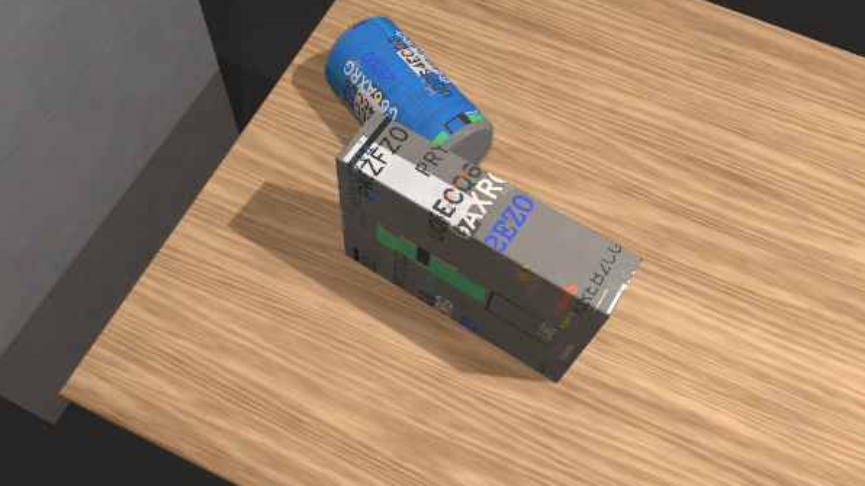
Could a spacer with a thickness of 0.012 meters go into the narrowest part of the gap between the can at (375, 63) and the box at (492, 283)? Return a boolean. True
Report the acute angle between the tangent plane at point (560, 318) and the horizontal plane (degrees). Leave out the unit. 90
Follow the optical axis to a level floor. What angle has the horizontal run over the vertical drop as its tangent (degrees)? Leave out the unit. 28
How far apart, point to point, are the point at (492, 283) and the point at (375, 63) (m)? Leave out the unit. 0.189
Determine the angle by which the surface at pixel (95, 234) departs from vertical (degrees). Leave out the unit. 0
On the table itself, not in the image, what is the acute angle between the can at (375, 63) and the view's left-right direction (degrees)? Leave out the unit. 52
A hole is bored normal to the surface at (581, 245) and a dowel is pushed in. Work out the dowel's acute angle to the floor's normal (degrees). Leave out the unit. 0
